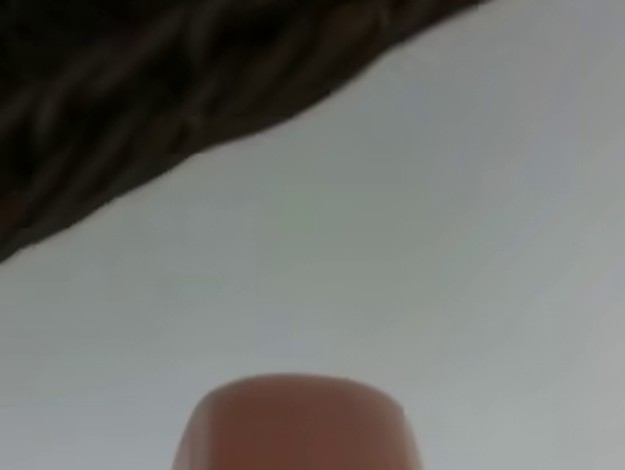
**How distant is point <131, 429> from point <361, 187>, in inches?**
2.1 in

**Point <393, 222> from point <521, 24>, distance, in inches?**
1.4 in

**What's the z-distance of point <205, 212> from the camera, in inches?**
8.4 in

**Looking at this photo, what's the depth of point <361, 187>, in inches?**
8.4 in

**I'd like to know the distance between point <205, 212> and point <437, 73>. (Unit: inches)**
1.6 in

